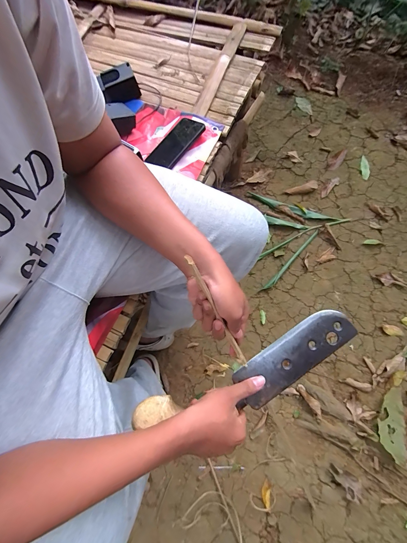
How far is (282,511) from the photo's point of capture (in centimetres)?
76.3

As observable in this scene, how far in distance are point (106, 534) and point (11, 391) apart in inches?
9.52

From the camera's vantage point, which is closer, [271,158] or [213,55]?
[213,55]

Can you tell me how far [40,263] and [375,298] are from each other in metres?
1.05

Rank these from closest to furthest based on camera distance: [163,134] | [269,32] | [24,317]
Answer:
[24,317] → [163,134] → [269,32]

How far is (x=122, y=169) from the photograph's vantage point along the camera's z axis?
359mm

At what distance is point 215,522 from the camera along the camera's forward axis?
0.76 meters

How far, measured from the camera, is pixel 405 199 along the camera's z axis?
1041 millimetres

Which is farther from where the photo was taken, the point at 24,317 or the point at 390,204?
the point at 390,204

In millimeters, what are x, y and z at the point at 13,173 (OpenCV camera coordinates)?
(-174, -89, 231)

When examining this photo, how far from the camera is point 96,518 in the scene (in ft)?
1.14

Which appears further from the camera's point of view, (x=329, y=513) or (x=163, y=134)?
(x=329, y=513)

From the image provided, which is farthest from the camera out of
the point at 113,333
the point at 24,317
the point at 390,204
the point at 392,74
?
the point at 392,74

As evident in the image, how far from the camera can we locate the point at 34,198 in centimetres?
26.2

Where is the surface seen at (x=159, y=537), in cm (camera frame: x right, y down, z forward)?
(-13.2, 79.5, 75.5)

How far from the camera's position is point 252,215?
0.46 metres

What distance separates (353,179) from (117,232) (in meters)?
1.07

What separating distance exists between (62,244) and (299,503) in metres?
0.98

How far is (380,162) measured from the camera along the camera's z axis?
42.92 inches

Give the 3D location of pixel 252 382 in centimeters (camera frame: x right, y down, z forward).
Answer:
(7.6, 17.2, 39.2)

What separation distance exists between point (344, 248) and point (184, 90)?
0.79 metres

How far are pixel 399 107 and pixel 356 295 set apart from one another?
3.082 feet

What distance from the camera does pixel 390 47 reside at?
124.2 cm
